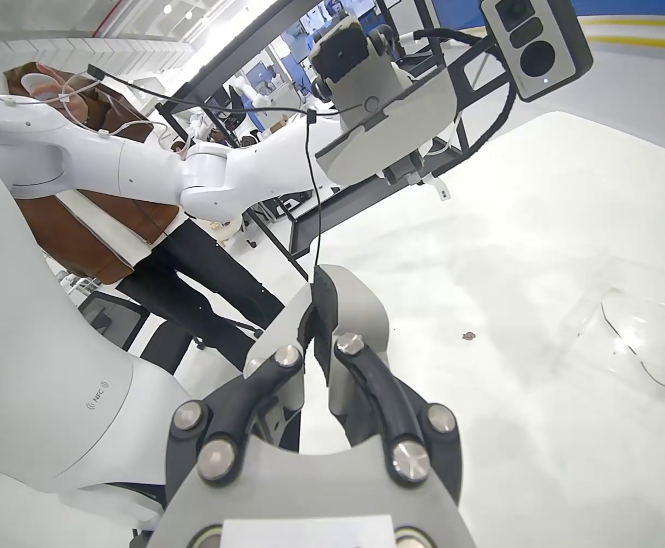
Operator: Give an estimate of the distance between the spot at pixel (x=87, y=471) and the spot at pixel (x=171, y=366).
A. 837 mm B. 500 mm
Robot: A. 837 mm
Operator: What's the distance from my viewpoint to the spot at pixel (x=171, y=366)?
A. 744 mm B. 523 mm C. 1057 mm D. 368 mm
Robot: C. 1057 mm
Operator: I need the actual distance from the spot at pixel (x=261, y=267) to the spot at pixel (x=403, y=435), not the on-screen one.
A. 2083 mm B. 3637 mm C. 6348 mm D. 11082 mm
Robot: A. 2083 mm
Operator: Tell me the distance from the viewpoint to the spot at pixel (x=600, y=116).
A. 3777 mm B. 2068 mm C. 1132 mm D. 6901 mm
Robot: C. 1132 mm
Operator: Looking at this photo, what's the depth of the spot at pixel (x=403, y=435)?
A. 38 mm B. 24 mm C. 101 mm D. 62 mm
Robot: D. 62 mm
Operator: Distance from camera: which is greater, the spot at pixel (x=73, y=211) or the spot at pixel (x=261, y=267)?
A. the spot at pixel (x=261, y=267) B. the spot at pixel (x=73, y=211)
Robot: A. the spot at pixel (x=261, y=267)
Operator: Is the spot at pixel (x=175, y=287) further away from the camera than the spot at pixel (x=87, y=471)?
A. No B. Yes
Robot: B. Yes
